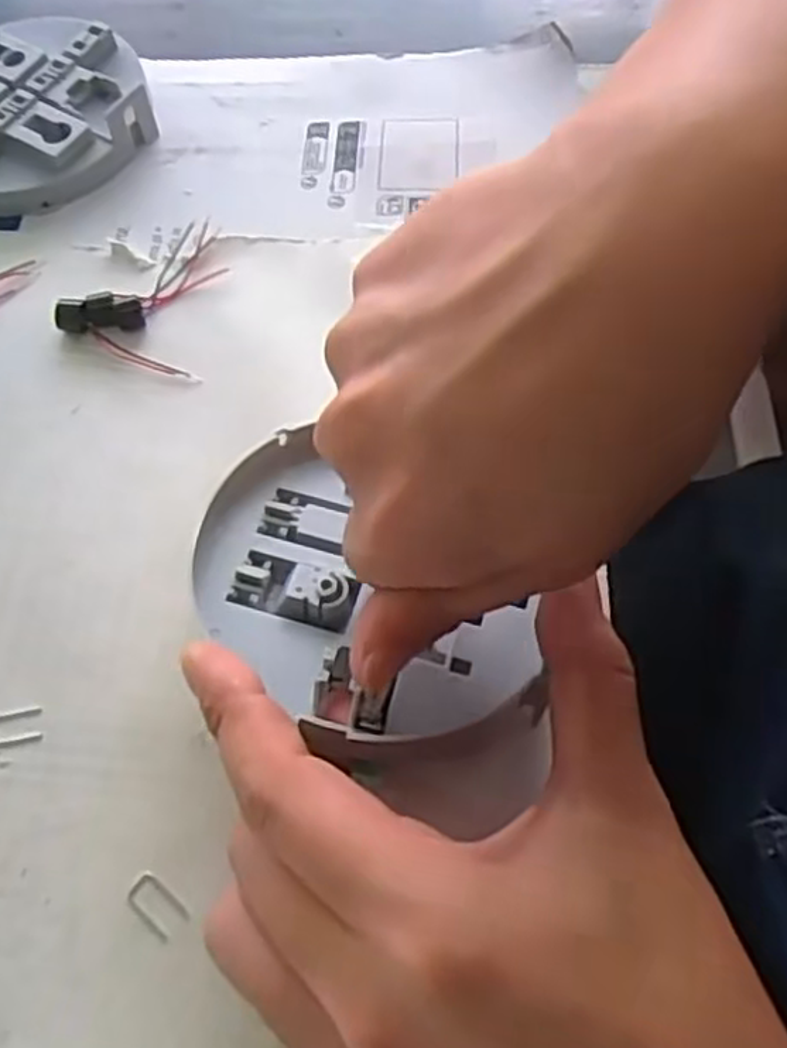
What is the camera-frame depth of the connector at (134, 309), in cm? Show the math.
Edges: (56, 328), (216, 234)
Physical size across the line of sight ≈ 6.9 cm
Size in the image = √((216 - 56)² + (328 - 234)²) = 186 px
Focal length ≈ 930 px
Depth = focal length · physical size / size in the image = 930 · 6.9 / 186 = 34.5 cm
